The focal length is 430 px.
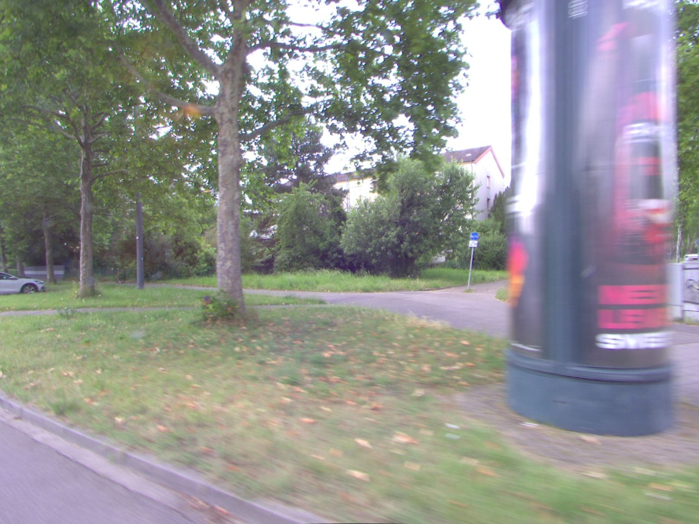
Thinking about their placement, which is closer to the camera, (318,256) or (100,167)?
(100,167)

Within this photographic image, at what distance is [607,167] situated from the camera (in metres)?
3.68

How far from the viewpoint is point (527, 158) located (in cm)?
419

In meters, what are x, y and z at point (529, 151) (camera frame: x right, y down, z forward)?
(1.73, -1.02, 4.12)

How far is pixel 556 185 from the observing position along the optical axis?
380 cm

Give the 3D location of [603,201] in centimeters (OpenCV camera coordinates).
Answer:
(219, -50, 368)

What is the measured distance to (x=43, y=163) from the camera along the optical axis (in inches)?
936

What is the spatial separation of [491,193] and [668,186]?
178ft

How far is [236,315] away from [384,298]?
9346 millimetres

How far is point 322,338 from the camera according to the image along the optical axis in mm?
8119

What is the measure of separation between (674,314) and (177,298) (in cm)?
1675

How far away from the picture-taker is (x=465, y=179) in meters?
28.7

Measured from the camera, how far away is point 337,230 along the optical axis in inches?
1351

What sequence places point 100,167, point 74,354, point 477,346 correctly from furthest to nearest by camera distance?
point 100,167 → point 477,346 → point 74,354

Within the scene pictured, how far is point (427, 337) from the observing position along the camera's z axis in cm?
846

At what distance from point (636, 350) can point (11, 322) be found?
41.7ft

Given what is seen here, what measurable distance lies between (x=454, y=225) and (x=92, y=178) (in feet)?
75.2

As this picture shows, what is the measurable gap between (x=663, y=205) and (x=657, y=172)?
30 centimetres

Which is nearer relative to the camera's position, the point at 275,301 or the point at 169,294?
the point at 275,301

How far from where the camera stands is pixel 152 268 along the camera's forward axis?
1384 inches

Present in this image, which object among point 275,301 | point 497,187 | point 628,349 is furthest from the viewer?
point 497,187

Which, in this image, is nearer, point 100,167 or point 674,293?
point 674,293

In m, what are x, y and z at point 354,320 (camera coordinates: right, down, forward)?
(0.12, 1.41, 10.68)
